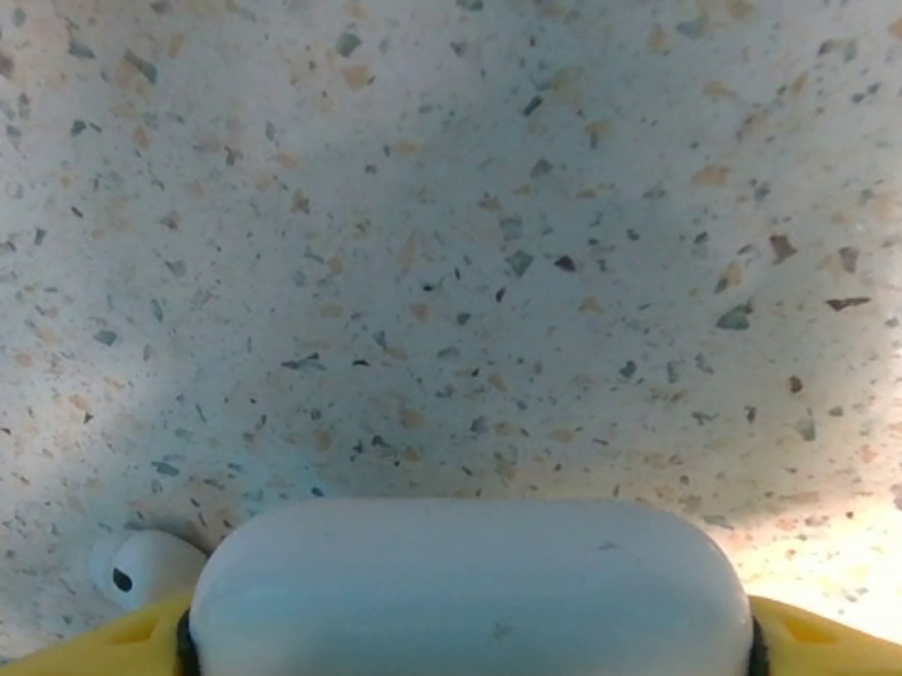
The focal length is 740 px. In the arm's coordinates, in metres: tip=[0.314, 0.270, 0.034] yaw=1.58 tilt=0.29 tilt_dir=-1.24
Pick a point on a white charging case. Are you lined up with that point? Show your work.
White charging case: at (463, 644)
Going straight down, the gripper lands at: (476, 642)
Offset right in the picture ≈ 0.003 m
Offset up in the picture ≈ 0.020 m
Picture right, in the arm's axes = (cos(yaw), sin(yaw)) = (cos(1.58), sin(1.58)) = (-0.009, 1.000)
Picture up, in the arm's axes = (-sin(yaw), cos(yaw)) = (-1.000, -0.009)
Move = offset right × picture right + offset up × picture up = 0.003 × (-0.009, 1.000) + 0.020 × (-1.000, -0.009) = (-0.020, 0.003) m
Goal = tip + move = (0.314, 0.270) + (-0.020, 0.003) = (0.294, 0.273) m
Length of the move = √((-0.020)² + 0.003²) = 0.02022 m
Lined up (within 0.02 m)? 0.02022 ≥ 0.02, so no
